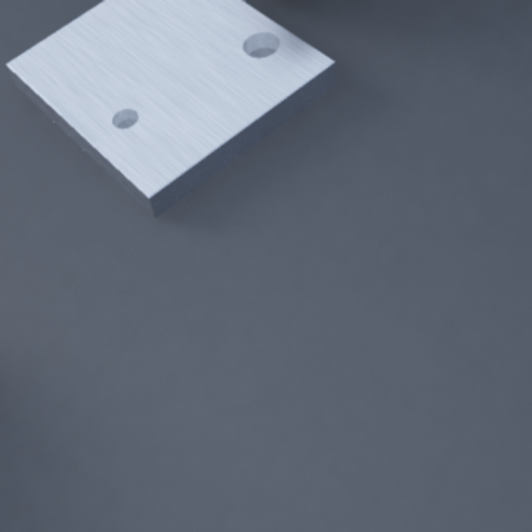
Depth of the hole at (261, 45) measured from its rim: 0.9 cm
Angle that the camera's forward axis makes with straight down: 33°
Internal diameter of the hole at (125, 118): 1.2 cm
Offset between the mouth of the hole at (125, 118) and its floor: 0.6 cm
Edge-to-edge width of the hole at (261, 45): 1.7 cm
